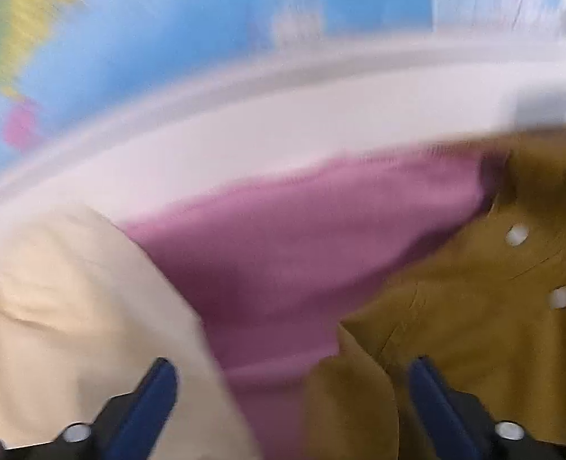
Seen from the camera, which is farther off, the spot at (396, 253) or the spot at (270, 355)? Format: JSON
Answer: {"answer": "spot at (396, 253)"}
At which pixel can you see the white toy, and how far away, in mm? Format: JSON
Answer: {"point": null, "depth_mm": null}
I want to know how far the pink garment near (303, 256) is from the camera. Use mm. Format: JSON
Answer: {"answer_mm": 288}
how far apart the spot at (237, 241) and the cream garment near (27, 346)
Use mm. Format: JSON
Answer: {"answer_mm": 176}
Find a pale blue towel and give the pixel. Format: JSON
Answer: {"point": null}
